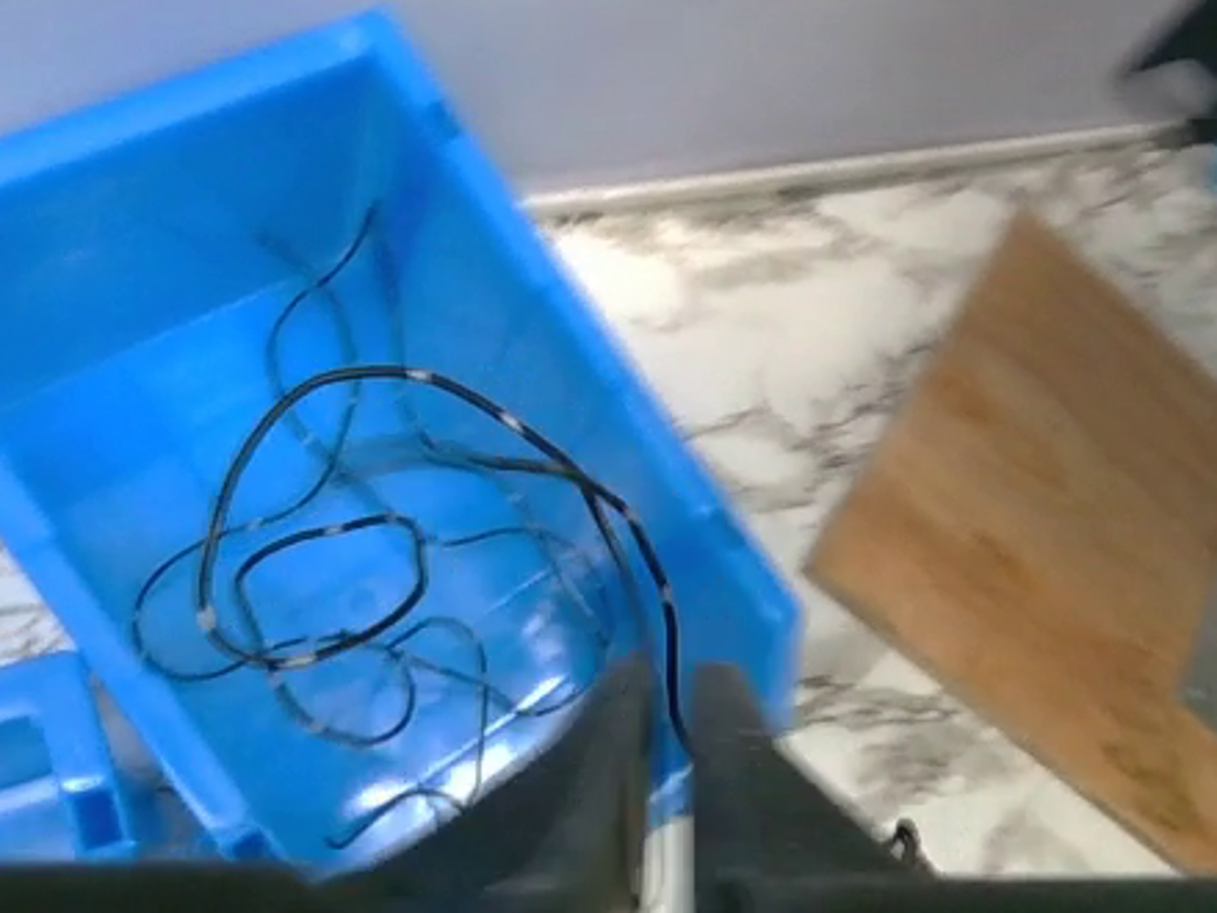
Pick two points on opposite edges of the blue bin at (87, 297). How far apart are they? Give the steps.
True span ≈ 14.5 cm
Edges: (69, 627), (564, 282)
Apparent span = √((564 - 69)² + (627 - 282)²) = 603 px
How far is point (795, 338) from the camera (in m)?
0.453
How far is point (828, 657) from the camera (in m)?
0.425
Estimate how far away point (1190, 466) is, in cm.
50.9
